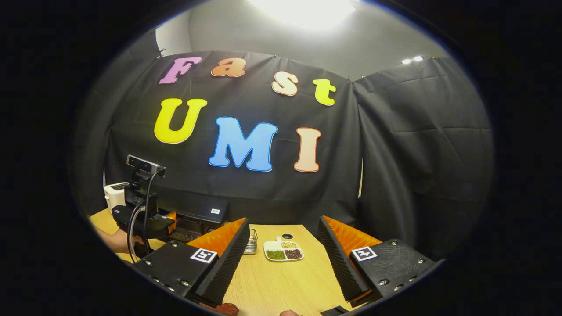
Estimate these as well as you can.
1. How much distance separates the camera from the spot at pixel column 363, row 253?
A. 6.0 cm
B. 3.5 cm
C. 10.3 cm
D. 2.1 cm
A.
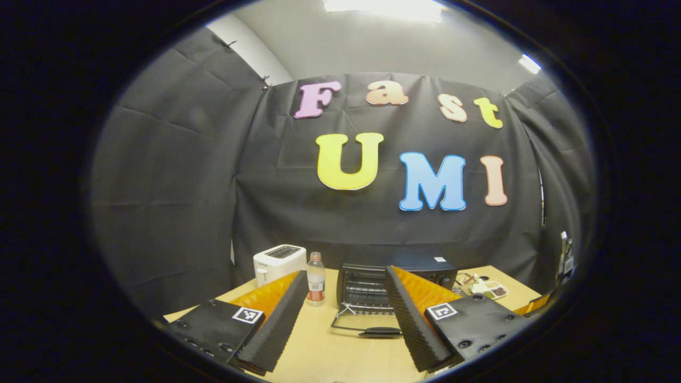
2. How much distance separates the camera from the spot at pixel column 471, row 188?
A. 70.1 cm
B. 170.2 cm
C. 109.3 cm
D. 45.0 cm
A.
